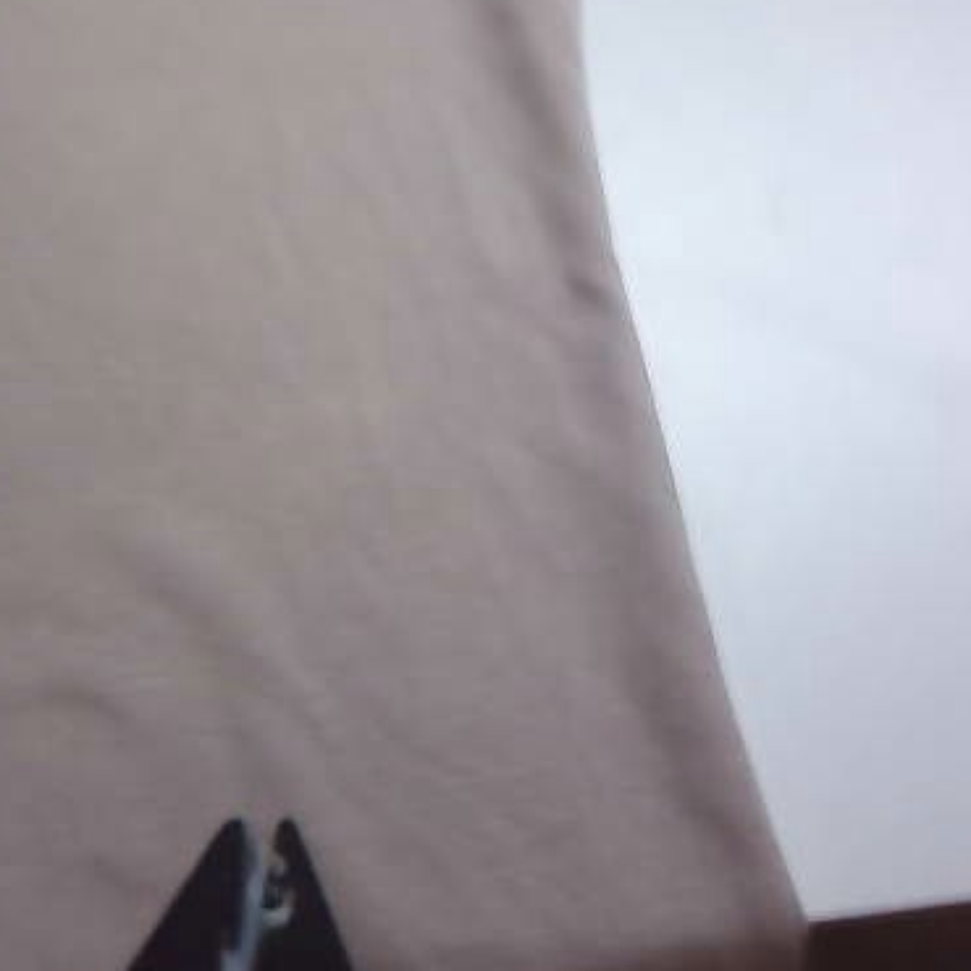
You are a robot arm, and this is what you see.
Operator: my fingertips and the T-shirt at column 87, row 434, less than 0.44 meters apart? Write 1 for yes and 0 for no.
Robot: 1
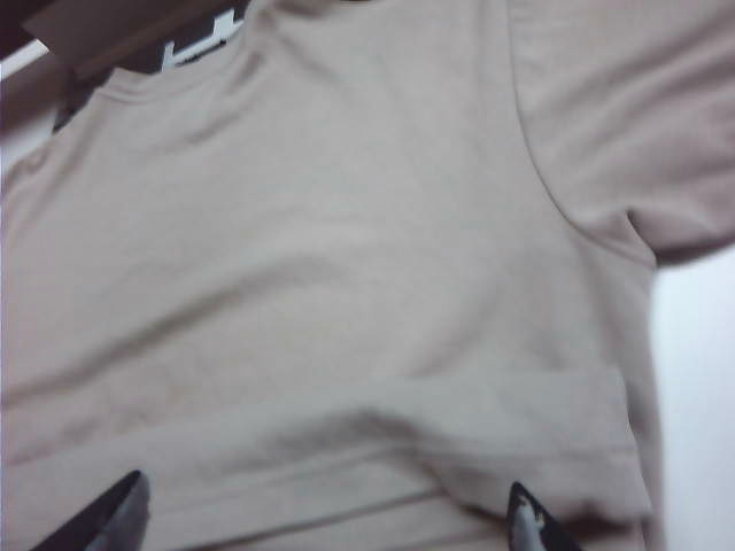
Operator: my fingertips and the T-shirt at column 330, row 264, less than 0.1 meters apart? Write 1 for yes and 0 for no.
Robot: 0
